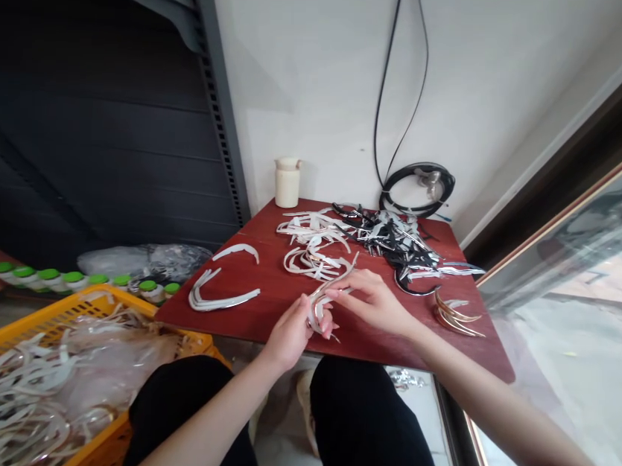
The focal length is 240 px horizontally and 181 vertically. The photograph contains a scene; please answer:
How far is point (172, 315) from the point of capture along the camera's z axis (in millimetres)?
395

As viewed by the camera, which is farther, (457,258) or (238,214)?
(238,214)

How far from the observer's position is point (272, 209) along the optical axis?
0.738 meters

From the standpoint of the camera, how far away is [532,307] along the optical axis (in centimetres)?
111.8

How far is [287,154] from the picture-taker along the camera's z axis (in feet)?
2.249

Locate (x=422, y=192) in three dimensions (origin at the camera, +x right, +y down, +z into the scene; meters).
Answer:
(0.343, -0.167, 0.707)

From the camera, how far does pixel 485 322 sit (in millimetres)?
401

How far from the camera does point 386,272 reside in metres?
0.500

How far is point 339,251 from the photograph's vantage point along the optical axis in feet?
1.836

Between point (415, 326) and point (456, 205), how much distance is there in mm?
603

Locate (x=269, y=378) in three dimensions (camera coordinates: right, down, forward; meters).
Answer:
(-0.048, 0.222, 0.259)

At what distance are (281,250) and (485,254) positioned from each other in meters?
0.647

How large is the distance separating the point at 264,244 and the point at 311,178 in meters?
0.323

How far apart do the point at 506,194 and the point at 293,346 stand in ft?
2.254

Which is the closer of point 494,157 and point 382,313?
point 382,313

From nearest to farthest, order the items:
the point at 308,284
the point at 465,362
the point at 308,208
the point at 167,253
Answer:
the point at 465,362 → the point at 308,284 → the point at 308,208 → the point at 167,253

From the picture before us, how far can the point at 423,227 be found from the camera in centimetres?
71.5

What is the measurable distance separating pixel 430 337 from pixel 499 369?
0.658 feet

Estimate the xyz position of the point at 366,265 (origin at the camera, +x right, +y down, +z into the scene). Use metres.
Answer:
(0.128, 0.097, 0.520)

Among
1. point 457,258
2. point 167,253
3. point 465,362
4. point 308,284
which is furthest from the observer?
point 167,253

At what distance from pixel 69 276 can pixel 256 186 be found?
2.355ft

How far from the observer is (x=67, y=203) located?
1050 millimetres

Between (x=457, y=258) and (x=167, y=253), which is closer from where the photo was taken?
(x=457, y=258)
